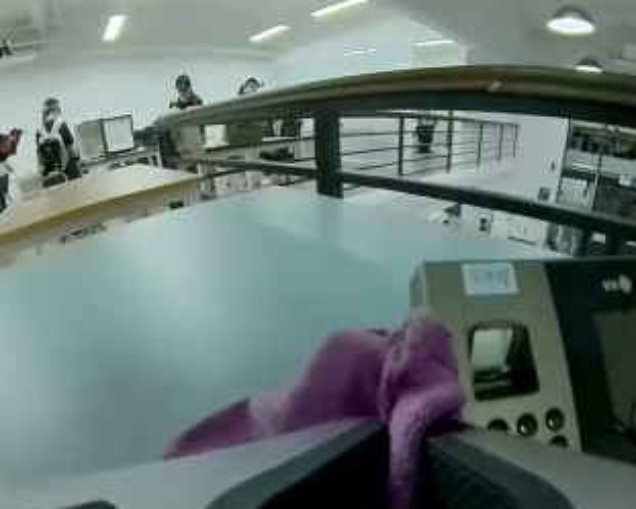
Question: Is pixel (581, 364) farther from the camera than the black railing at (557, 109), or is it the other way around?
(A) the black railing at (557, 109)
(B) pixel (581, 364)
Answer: A

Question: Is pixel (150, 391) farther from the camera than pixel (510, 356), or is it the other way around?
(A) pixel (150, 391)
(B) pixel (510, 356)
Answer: A

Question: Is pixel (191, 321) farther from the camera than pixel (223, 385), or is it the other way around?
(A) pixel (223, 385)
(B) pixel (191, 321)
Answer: B

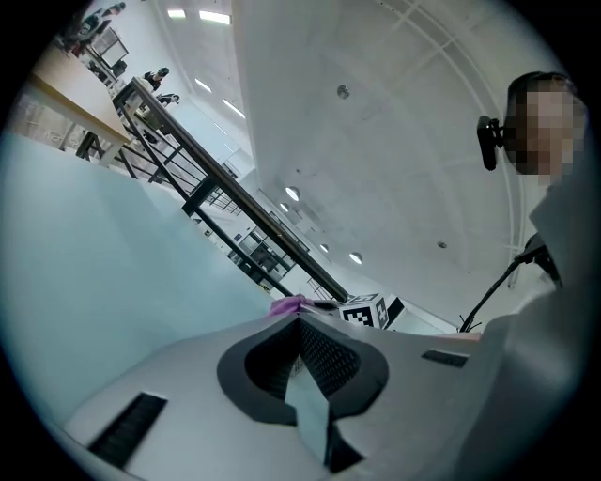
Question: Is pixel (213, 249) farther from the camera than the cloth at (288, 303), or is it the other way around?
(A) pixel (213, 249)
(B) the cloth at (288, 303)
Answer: A

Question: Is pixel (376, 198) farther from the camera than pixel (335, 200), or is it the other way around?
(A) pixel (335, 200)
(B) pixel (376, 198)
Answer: A

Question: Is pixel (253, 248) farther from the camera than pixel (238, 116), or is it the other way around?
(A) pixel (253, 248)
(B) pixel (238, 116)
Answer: A

